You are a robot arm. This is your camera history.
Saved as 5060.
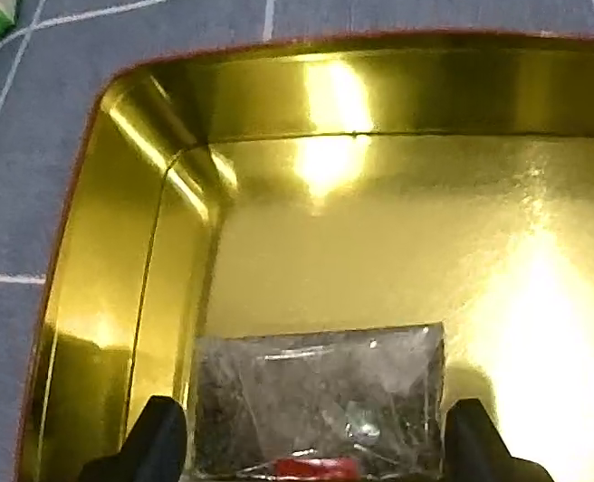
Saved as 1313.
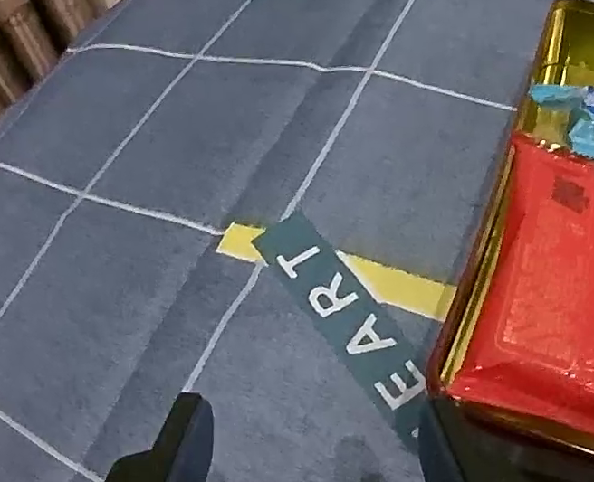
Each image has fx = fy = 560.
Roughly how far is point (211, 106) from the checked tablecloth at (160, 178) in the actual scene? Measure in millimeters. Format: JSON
{"value_mm": 58}
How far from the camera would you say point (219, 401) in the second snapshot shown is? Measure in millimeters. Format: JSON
{"value_mm": 210}
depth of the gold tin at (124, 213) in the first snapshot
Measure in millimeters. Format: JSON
{"value_mm": 154}
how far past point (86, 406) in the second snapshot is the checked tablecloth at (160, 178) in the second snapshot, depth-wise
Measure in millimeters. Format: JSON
{"value_mm": 72}
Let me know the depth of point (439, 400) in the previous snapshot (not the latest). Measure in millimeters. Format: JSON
{"value_mm": 116}
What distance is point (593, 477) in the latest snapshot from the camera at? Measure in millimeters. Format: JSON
{"value_mm": 140}
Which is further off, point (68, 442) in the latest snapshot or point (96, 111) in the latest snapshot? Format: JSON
{"value": "point (96, 111) in the latest snapshot"}
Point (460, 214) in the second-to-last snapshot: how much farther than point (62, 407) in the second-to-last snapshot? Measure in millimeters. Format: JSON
{"value_mm": 29}
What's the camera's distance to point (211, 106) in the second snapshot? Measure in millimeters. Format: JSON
{"value_mm": 320}
